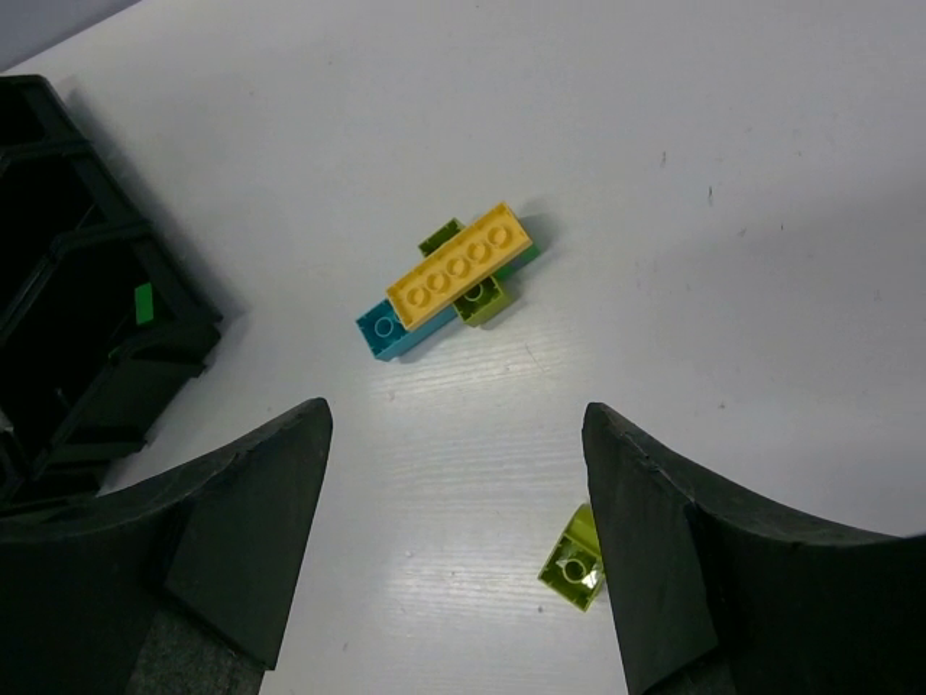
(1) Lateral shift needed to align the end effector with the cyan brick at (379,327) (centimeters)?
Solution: left by 6.0
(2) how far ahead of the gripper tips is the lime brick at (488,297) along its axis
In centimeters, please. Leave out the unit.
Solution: 17.3
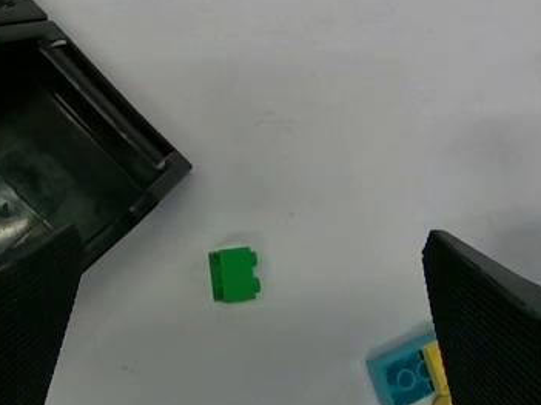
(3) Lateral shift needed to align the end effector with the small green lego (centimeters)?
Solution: left by 1.9
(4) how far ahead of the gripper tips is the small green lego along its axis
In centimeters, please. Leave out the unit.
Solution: 9.5
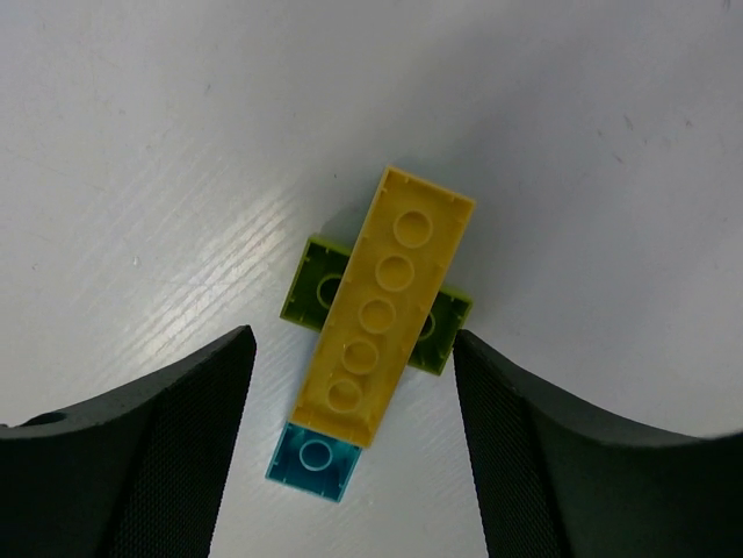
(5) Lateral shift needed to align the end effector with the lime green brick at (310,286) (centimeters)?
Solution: left by 1.5
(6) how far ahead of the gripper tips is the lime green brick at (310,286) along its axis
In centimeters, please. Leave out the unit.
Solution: 1.8
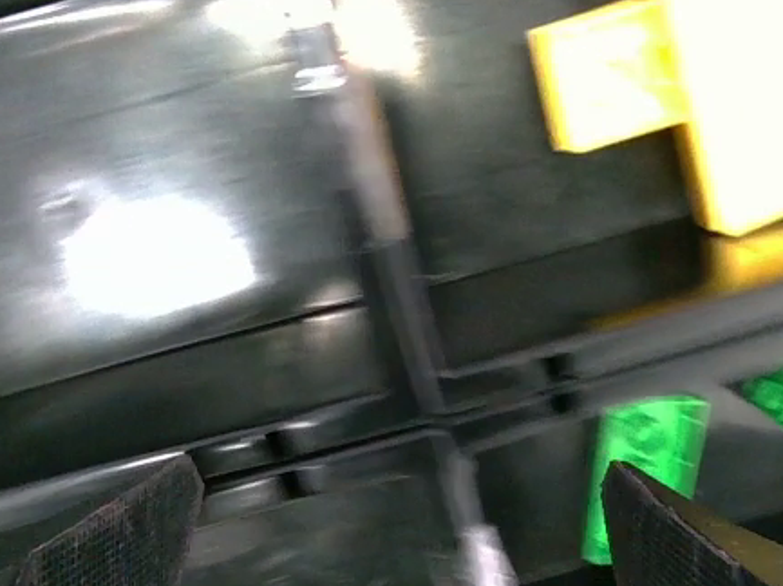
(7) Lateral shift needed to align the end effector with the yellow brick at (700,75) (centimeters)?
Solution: right by 7.6
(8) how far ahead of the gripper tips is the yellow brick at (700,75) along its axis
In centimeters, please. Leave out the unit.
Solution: 9.9
